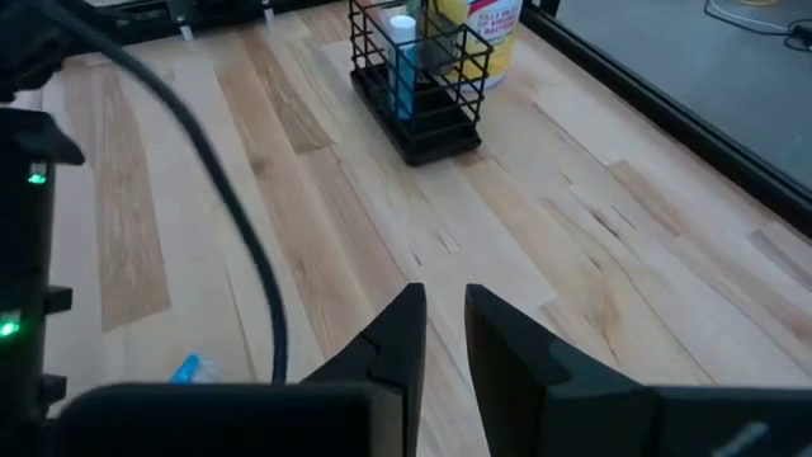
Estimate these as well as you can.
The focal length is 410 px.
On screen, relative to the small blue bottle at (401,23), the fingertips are lower.
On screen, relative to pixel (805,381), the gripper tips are higher.
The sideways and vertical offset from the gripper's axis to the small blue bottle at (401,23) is 1 centimetre left and 10 centimetres up.
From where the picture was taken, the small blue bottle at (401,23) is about 34 centimetres away.
